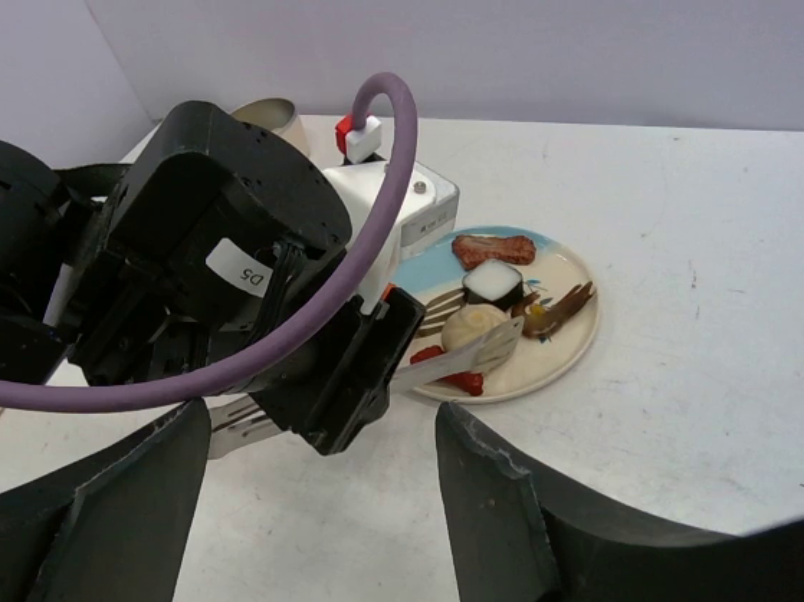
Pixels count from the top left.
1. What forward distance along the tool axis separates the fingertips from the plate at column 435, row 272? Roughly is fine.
33 centimetres
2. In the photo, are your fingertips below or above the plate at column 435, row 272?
below
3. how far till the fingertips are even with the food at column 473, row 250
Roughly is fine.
34 centimetres
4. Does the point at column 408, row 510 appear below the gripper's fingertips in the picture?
yes
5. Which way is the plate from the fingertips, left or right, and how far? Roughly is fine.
9 centimetres to the right
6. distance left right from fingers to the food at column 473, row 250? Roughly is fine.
13 centimetres to the right
